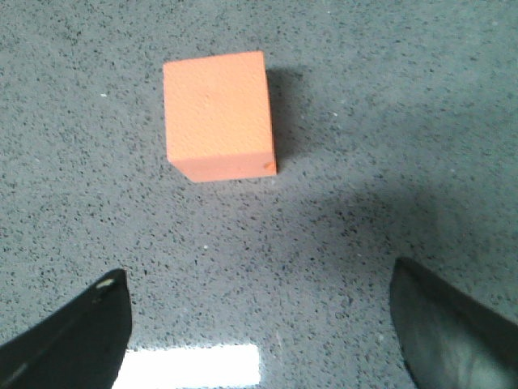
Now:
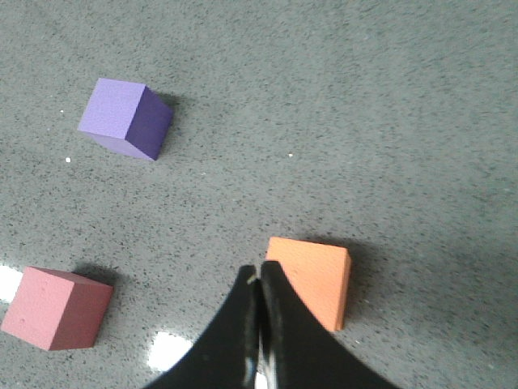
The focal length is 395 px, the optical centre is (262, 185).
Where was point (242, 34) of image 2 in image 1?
out of view
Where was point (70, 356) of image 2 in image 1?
out of view
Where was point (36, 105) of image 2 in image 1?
out of view
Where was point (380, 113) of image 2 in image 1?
out of view
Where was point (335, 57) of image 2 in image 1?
out of view
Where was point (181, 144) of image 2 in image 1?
out of view
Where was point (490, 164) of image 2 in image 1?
[70, 41]
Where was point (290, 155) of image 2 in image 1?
out of view
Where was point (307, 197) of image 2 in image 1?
out of view
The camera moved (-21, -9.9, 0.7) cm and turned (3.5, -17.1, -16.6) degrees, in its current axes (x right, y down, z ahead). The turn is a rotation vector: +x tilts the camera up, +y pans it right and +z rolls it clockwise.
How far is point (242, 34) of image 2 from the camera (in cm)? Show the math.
In image 1: out of view, so can't triangulate
Estimated depth ≈ 46.0 cm
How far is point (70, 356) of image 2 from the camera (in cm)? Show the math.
In image 1: out of view, so can't triangulate
Estimated depth ≈ 39.5 cm
